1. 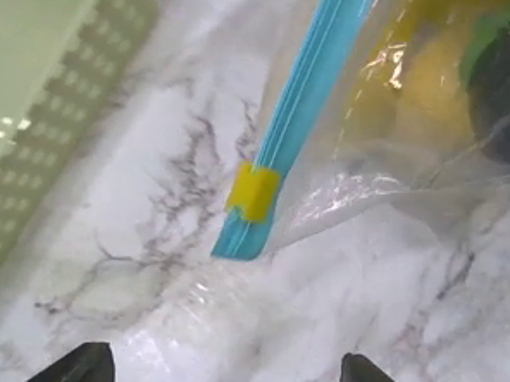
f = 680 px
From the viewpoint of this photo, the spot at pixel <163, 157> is 39 centimetres away.
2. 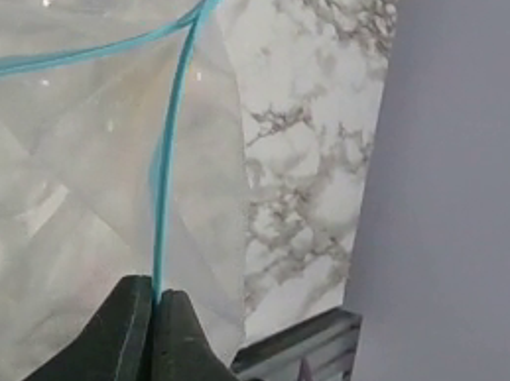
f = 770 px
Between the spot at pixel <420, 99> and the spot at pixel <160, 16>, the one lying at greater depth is the spot at pixel <420, 99>.
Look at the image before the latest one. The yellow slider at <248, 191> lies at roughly 18 centimetres from the camera.
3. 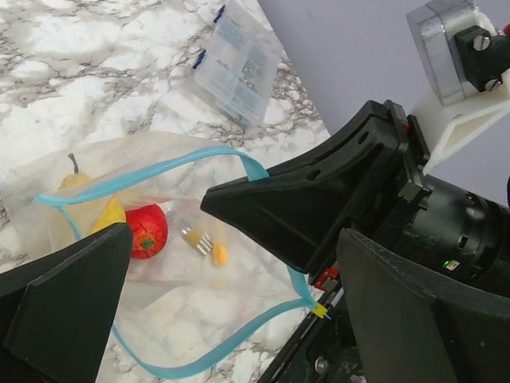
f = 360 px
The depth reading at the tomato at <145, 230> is 39 centimetres.
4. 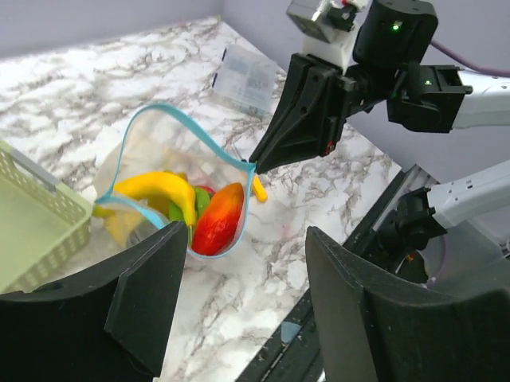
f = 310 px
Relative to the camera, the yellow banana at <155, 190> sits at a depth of 40 centimetres.
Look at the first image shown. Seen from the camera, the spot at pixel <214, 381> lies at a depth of 37 centimetres.
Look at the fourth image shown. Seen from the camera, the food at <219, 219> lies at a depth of 36 centimetres.
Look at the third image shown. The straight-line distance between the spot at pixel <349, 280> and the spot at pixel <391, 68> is 66 centimetres.
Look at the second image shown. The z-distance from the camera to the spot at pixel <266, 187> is 65 centimetres.
